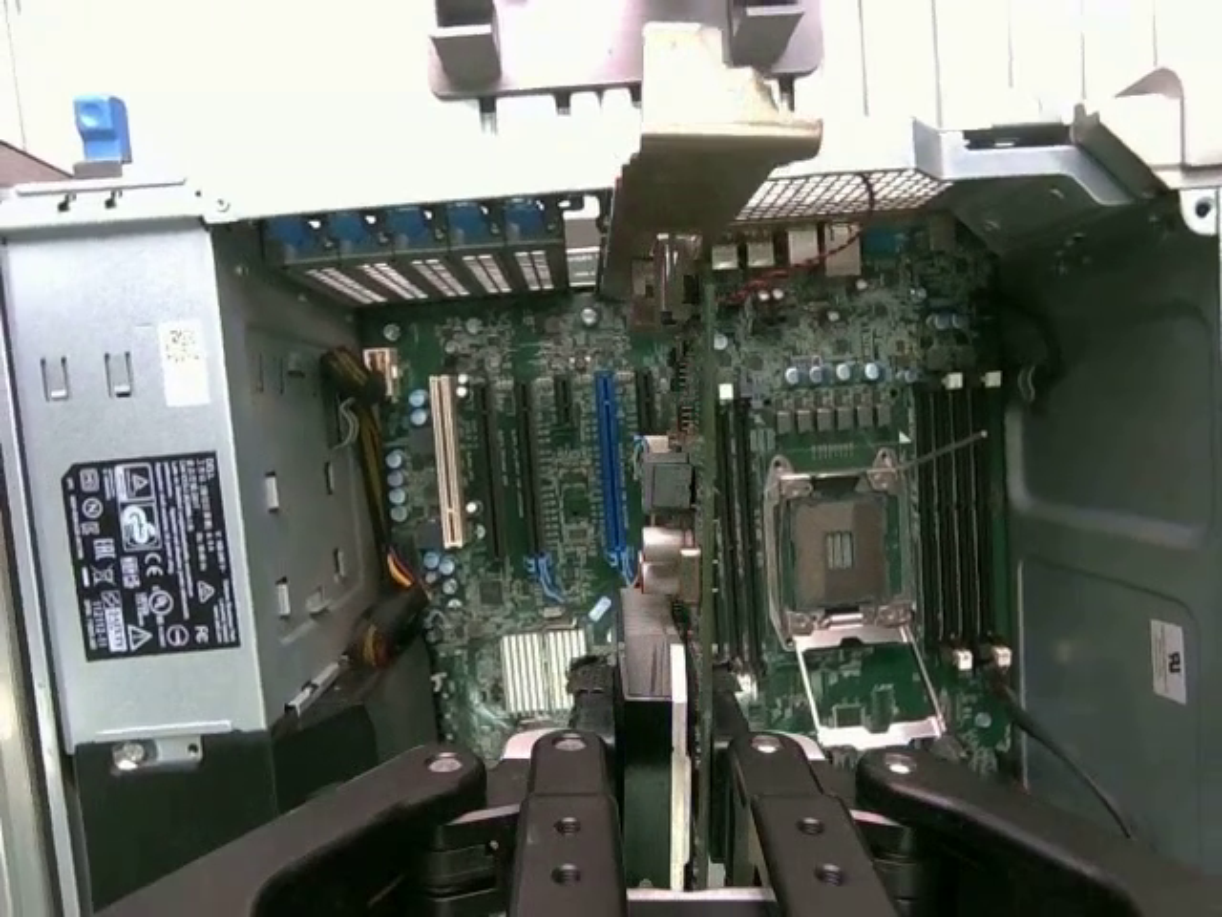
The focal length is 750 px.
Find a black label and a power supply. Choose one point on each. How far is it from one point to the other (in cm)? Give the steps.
Black label: pixel (151, 553), depth ≈ 24.1 cm
Power supply: pixel (134, 346), depth ≈ 23.6 cm
Gap across the image ≈ 6.6 cm
Depth gap = 24.1 − 23.6 = 0.5 cm
Total distance = √(gap across the image² + depth gap²) = √(6.6² + 0.5²) = 6.6 cm
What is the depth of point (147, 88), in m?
0.388
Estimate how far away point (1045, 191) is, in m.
0.276
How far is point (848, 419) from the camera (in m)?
0.387
